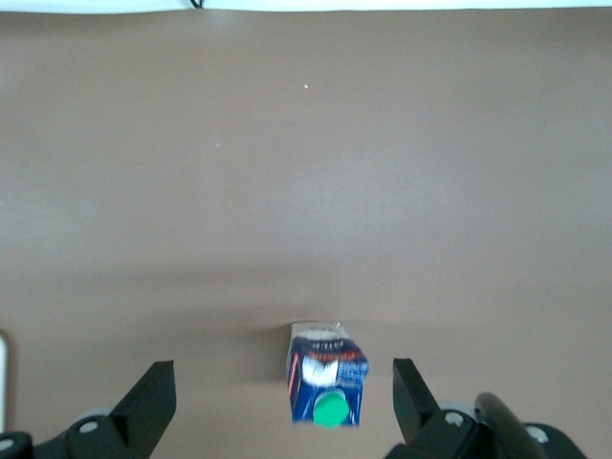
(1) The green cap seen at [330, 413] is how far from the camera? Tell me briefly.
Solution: Around 0.349 m.
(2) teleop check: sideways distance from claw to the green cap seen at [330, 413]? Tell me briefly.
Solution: My estimate is 0.033 m right.
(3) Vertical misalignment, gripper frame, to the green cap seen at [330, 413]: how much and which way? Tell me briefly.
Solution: Around 0.134 m down, I think.
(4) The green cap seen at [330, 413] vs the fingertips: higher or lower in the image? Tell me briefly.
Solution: In the image, the green cap seen at [330, 413] appears lower than the fingertips.
